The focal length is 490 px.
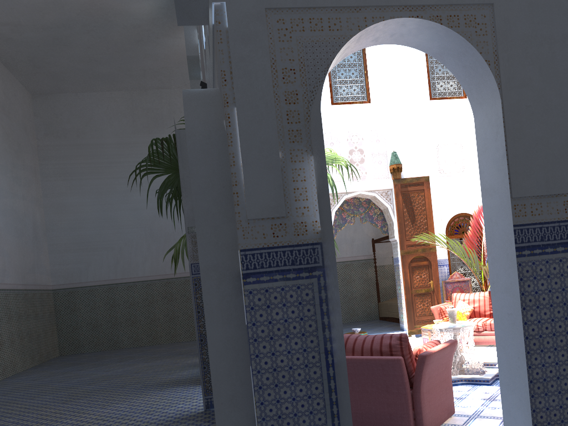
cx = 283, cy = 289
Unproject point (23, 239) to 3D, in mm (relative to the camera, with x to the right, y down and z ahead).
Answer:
(-4503, -860, 8383)

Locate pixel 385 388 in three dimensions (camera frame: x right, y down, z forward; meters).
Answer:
(0.63, 0.62, 3.04)

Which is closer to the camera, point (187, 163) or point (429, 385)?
point (429, 385)

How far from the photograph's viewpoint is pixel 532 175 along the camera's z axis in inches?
75.1

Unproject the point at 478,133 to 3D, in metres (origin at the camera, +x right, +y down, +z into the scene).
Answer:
(0.75, -0.60, 1.86)

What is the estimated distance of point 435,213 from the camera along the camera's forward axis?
7.84 m

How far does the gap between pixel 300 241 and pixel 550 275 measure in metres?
1.01

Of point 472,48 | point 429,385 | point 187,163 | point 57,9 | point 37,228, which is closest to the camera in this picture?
point 472,48

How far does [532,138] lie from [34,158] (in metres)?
9.64

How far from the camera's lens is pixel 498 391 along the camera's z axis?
396 cm

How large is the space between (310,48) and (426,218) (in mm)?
6294

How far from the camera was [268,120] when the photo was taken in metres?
1.76

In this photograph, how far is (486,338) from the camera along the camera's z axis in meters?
6.22

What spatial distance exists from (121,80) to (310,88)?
886cm

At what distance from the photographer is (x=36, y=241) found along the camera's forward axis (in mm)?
9019

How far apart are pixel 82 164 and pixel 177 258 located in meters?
5.16

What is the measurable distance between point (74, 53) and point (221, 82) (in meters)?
7.85

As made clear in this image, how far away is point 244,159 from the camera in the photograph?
5.74 feet

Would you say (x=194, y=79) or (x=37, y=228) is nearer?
(x=194, y=79)

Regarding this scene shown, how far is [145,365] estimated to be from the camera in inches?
275

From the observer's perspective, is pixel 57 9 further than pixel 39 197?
No

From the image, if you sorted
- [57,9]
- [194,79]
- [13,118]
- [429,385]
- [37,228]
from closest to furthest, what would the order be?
1. [429,385]
2. [194,79]
3. [57,9]
4. [13,118]
5. [37,228]

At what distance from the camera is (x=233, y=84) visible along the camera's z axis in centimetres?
175
